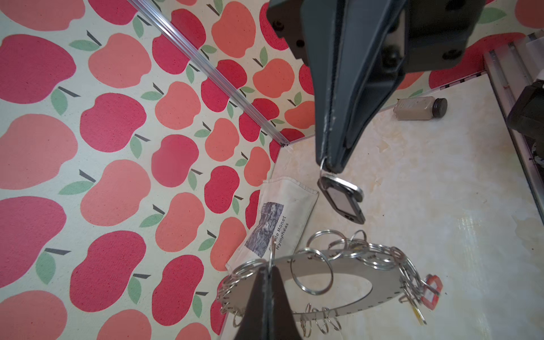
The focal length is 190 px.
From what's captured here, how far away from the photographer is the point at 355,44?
83mm

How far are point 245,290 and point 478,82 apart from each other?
0.681 metres

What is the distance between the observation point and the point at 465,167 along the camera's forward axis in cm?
39.8

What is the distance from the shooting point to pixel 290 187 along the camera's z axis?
0.649 meters

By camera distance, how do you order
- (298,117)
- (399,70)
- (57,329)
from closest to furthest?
(399,70) < (57,329) < (298,117)

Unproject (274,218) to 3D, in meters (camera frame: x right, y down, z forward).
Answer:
(0.022, 0.157, 0.613)

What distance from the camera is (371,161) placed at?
1.844ft

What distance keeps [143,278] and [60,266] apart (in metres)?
0.189

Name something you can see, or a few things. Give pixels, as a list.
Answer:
- keyring (385,282)

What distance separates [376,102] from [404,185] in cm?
45.1

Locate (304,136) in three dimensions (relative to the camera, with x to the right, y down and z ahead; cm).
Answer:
(18.5, -14.3, 95.9)

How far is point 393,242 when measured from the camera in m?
0.421

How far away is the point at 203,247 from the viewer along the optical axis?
68.6 centimetres

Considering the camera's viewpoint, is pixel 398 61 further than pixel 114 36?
No

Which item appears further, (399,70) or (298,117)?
(298,117)

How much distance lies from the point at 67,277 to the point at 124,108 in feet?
1.484

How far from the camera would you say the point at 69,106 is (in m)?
0.532

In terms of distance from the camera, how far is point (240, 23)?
24.64 inches
